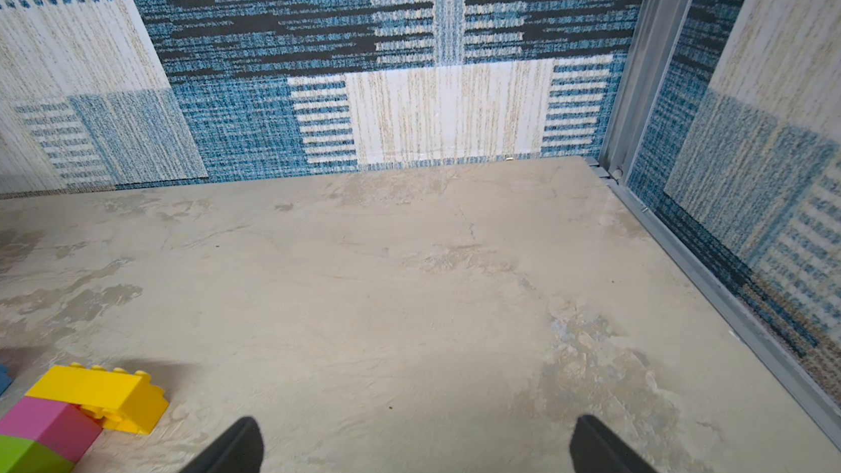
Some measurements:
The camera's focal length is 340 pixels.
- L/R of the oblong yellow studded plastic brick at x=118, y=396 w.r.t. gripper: Left.
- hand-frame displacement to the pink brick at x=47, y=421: Left 20.9cm, down 8.0cm and forward 6.6cm.
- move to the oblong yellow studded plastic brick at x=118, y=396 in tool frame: Left 17.7cm, down 7.5cm and forward 7.8cm.
